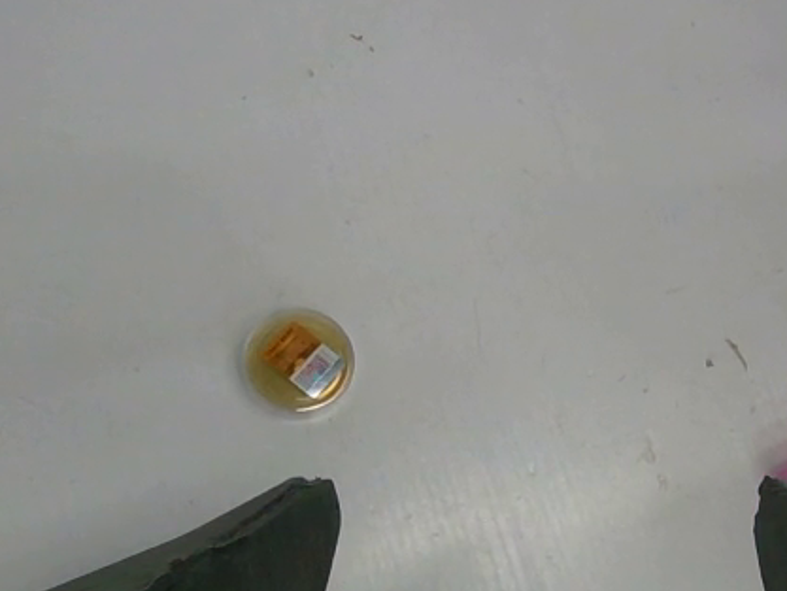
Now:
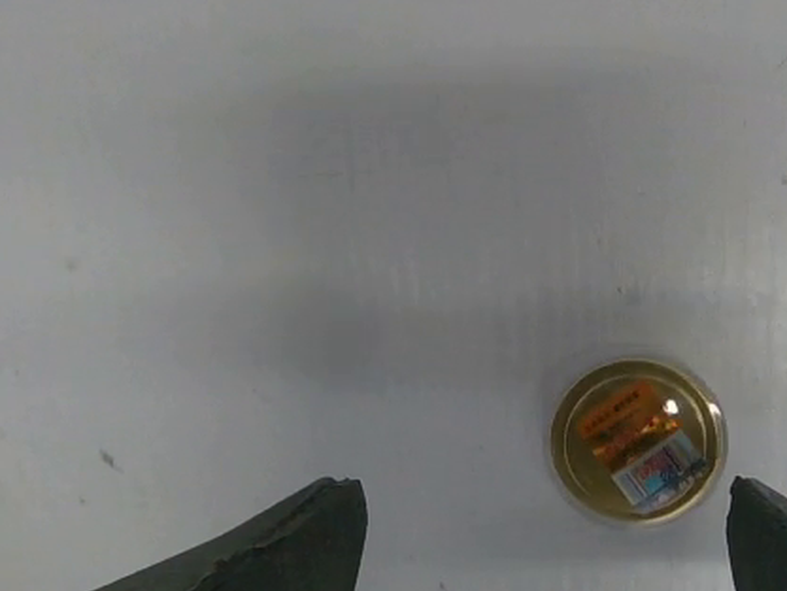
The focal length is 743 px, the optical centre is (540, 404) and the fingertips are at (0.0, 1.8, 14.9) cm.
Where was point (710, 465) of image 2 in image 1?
[346, 361]
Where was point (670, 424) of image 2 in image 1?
[316, 341]
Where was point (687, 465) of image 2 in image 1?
[333, 363]
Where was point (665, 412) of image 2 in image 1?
[313, 336]
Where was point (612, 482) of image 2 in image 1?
[290, 382]
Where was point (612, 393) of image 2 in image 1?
[278, 332]
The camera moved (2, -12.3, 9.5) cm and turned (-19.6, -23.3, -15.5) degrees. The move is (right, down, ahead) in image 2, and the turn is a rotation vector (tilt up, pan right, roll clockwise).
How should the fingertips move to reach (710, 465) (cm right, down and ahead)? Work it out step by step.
Same point in image 1: (346, 361)
Lens distortion: small
Without the rotation = (346, 361) rotated by (19.6, 23.3, 15.5) degrees = (706, 80)
Shift in y = 80 − 465 = -385 px
Pixels from centre = 80 − 404 = -324 px
Depth = (focal length × move down − pixels from centre × move ahead) / shift = (743 × (-12.3) − (-324) × 9.5) / (-385) = (-9138.9 − (-3078)) / (-385) = -6060.9 / (-385) = 15.7 cm
Right of the camera = (x − centre x) × depth / focal length = (710 − 540) × 15.7 / 743 = 3.6 cm
Down from the camera = (y − centre y) × depth / focal length = (465 − 404) × 15.7 / 743 = 1.3 cm
From the fingertips = (right, down, depth) − fingertips = (3.6, 1.3, 15.7) − (0.0, 1.8, 14.9) = (3.6, -0.5, 0.8) cm
Between the fingers? maybe
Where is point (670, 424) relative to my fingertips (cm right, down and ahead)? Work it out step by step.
Same point in image 1: (316, 341)
Lens distortion: small
Without the rotation = (316, 341) rotated by (19.6, 23.3, 15.5) degrees = (681, 51)
Shift in y = 51 − 424 = -373 px
Pixels from centre = 51 − 404 = -353 px
Depth = (focal length × move down − pixels from centre × move ahead) / shift = (743 × (-12.3) − (-353) × 9.5) / (-373) = (-9138.9 − (-3353.5)) / (-373) = -5785.4 / (-373) = 15.5 cm
Right of the camera = (x − centre x) × depth / focal length = (670 − 540) × 15.5 / 743 = 2.7 cm
Down from the camera = (y − centre y) × depth / focal length = (424 − 404) × 15.5 / 743 = 0.4 cm
From the fingertips = (right, down, depth) − fingertips = (2.7, 0.4, 15.5) − (0.0, 1.8, 14.9) = (2.7, -1.4, 0.6) cm
Between the fingers? maybe
